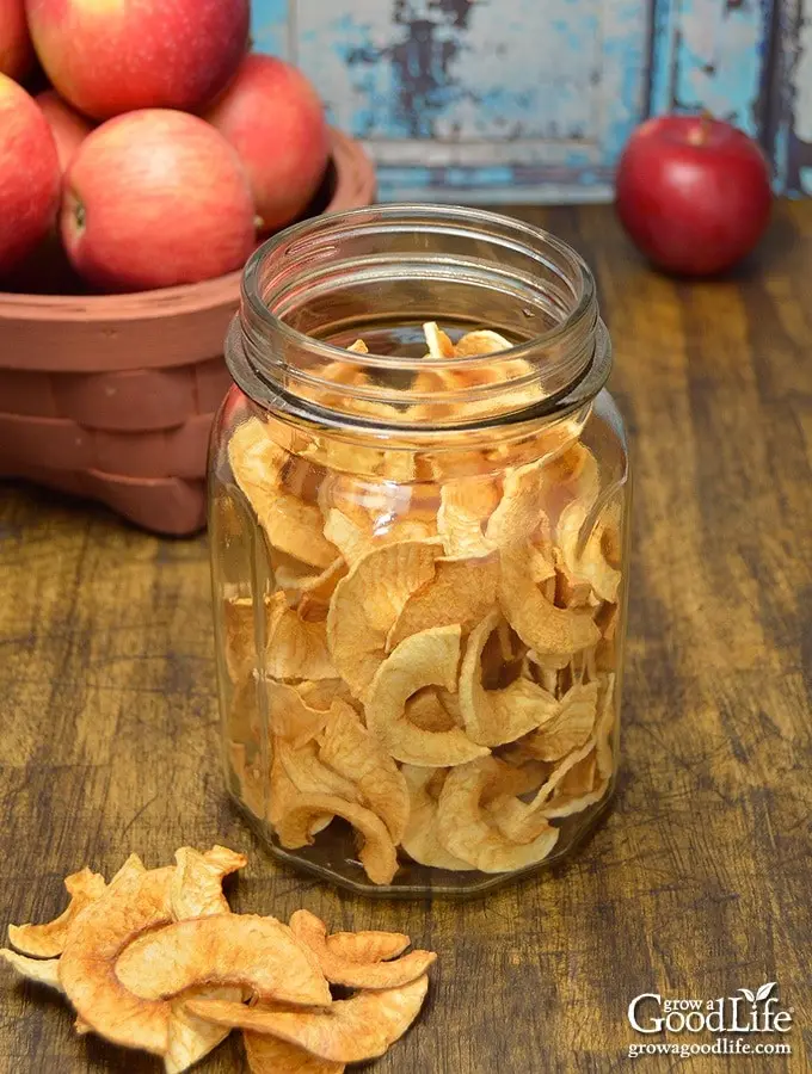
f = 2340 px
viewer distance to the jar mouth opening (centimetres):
64.1
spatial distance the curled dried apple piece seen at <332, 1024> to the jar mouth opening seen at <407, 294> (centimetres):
20.1
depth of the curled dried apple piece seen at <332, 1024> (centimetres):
56.1
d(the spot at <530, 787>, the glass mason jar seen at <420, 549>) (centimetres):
8.2
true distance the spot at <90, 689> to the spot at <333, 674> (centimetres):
11.7
